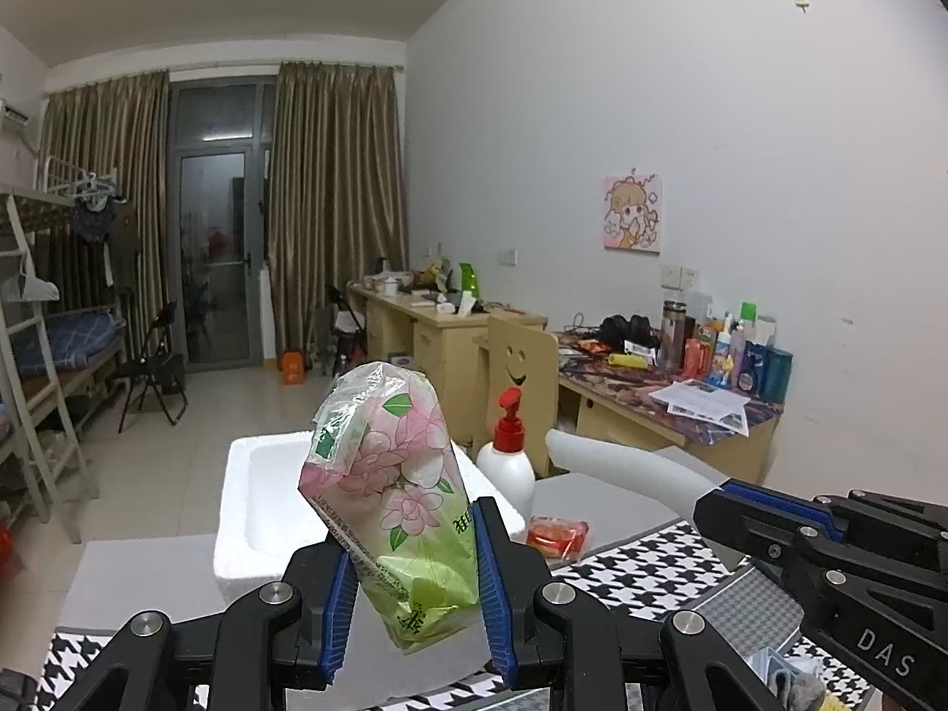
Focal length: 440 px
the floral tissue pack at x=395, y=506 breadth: 3.4 cm
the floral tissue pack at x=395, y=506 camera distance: 10.2 cm
